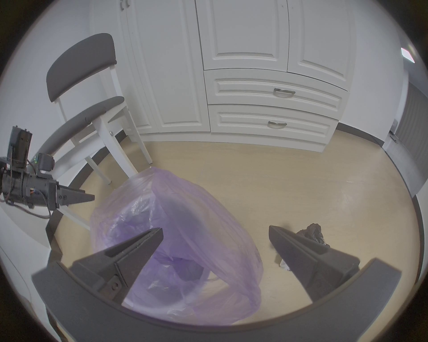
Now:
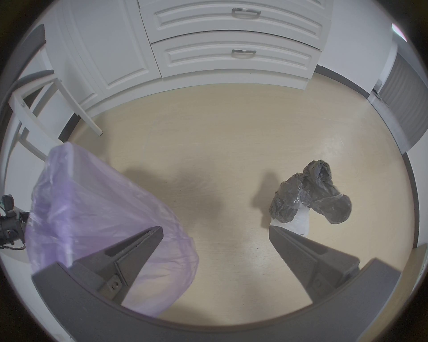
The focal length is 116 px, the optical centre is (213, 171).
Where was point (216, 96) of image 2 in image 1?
[251, 157]
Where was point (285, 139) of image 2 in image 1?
[300, 200]
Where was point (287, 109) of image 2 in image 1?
[305, 173]
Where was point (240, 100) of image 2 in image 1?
[270, 164]
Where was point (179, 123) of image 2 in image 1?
[222, 176]
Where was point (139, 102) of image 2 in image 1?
[187, 146]
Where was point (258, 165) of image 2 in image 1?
[277, 219]
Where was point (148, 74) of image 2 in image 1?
[200, 126]
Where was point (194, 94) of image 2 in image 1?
[234, 151]
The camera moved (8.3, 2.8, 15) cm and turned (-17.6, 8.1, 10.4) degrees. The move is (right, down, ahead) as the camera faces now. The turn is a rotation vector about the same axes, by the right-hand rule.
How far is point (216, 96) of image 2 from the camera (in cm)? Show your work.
Match in image 1: (251, 157)
Lens distortion: too large to triangulate
Estimated depth ≈ 46.4 cm
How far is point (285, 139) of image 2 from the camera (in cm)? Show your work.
Match in image 1: (300, 200)
Lens distortion: too large to triangulate
Estimated depth ≈ 34.3 cm
